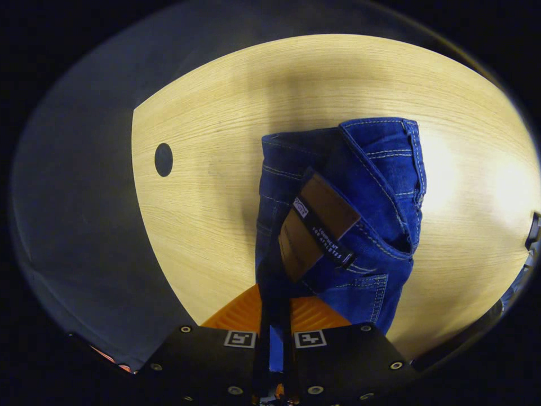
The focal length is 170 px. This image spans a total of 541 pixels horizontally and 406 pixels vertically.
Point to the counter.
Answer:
[226,113]

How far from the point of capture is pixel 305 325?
0.229 feet

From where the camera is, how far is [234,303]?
0.316ft

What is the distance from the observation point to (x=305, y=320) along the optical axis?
7.4 cm

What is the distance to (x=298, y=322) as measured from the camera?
0.073 meters

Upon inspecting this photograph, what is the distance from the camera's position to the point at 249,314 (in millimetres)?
83

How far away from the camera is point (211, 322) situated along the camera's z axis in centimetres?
7.0

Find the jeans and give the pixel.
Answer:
(355,209)

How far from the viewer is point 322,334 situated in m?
0.055
